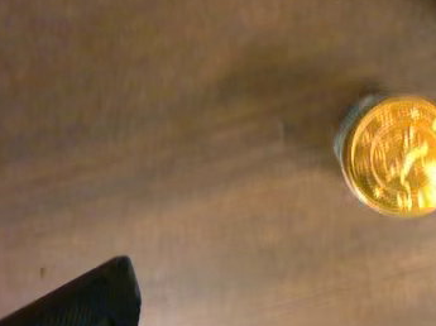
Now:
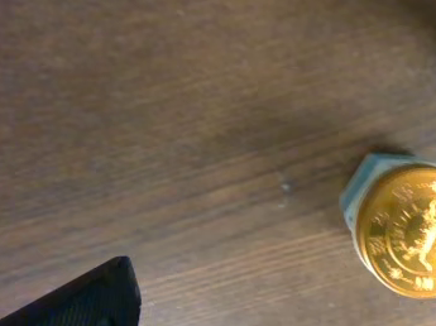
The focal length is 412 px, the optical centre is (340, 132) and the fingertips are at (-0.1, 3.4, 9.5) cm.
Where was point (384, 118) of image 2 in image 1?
[374, 65]
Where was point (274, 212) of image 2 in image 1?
[271, 152]
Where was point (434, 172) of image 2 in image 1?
[413, 101]
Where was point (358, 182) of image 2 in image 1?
[347, 119]
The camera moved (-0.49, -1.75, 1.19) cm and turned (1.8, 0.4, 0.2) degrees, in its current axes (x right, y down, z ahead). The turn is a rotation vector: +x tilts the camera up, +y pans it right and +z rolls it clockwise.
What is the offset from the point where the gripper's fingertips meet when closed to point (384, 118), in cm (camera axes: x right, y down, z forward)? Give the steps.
Match in image 1: (374, 65)
Lens distortion: small
With the camera's turn undone = (374, 65) rotated by (-1.8, -0.4, -0.2) degrees = (371, 78)
Disparity in y = 78 - 118 = -40 px
Pixels from centre = 78 - 132 = -54 px
Depth = (focal length × move down - pixels from centre × move ahead) / disparity = (412 × (-1.75) - (-54) × 1.19) / (-40) = (-721 - (-64.26)) / (-40) = -656.74 / (-40) = 16.4 cm
Right of the camera = (x - centre x) × depth / focal length = (384 - 340) × 16.4 / 412 = 1.8 cm
Down from the camera = (y - centre y) × depth / focal length = (118 - 132) × 16.4 / 412 = -0.6 cm
From the fingertips = (right, down, depth) - fingertips = (1.8, -0.6, 16.4) - (-0.1, 3.4, 9.5) = (1.9, -4.0, 6.9) cm
Between the fingers? no
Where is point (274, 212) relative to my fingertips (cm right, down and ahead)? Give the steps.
Match in image 1: (271, 152)
Lens distortion: small
With the camera's turn undone = (271, 152) rotated by (-1.8, -0.4, -0.2) degrees = (268, 165)
Disparity in y = 165 - 212 = -47 px
Pixels from centre = 165 - 132 = 33 px
Depth = (focal length × move down - pixels from centre × move ahead) / disparity = (412 × (-1.75) - 33 × 1.19) / (-47) = (-721 - 39.27) / (-47) = -760.27 / (-47) = 16.2 cm
Right of the camera = (x - centre x) × depth / focal length = (274 - 340) × 16.2 / 412 = -2.6 cm
Down from the camera = (y - centre y) × depth / focal length = (212 - 132) × 16.2 / 412 = 3.1 cm
From the fingertips = (right, down, depth) - fingertips = (-2.6, 3.1, 16.2) - (-0.1, 3.4, 9.5) = (-2.5, -0.3, 6.7) cm
Between the fingers? no
